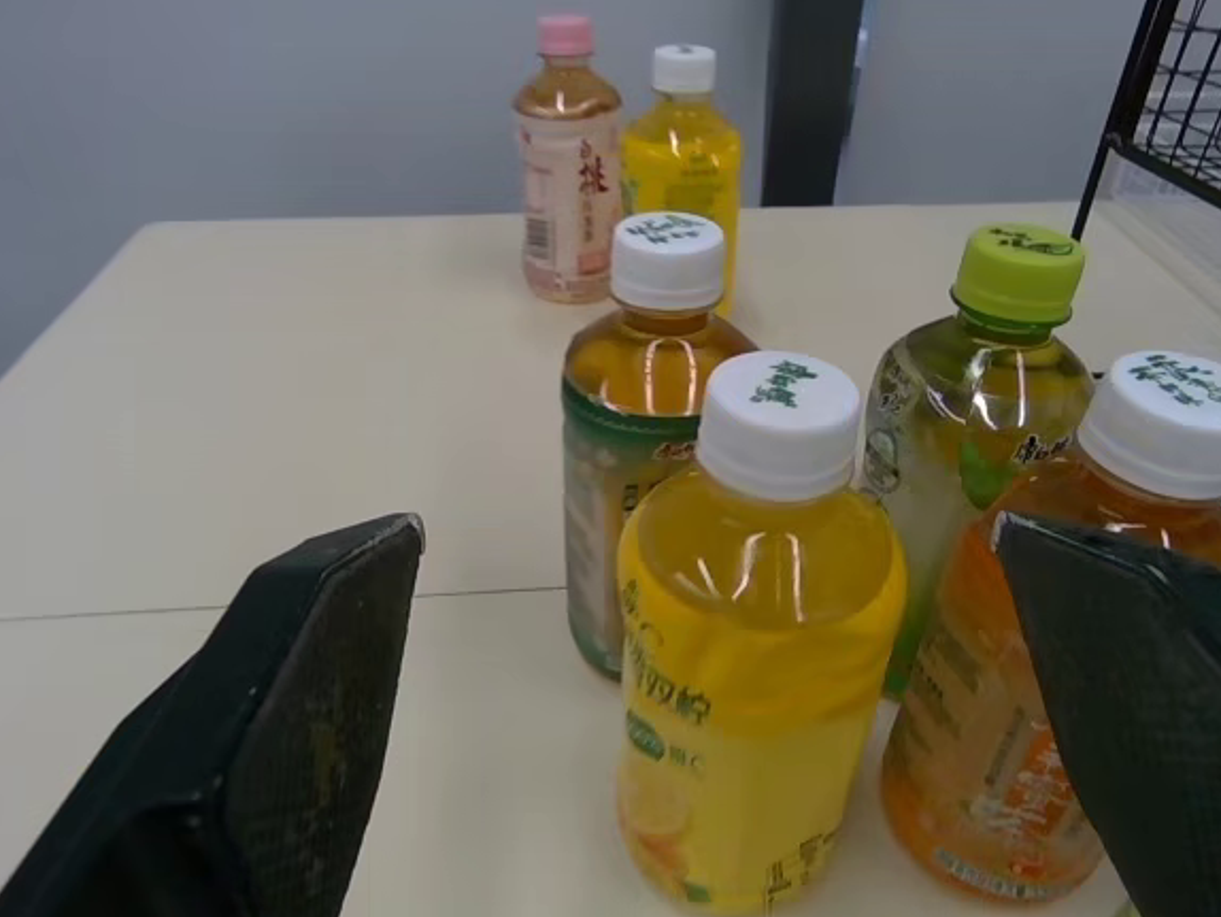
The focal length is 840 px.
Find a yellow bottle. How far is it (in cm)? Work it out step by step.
Location: (760, 632)
Endpoints: (625, 633), (893, 636)
Size in the image = sqrt((893 - 625)^2 + (636 - 633)^2) = 268 px
Real size ≈ 5.5 cm
Distance = focal length * real size / size in the image = 840 * 5.5 / 268 = 17.2 cm
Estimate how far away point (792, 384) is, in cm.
16.1
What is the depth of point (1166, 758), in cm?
7.0
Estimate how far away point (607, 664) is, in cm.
28.1
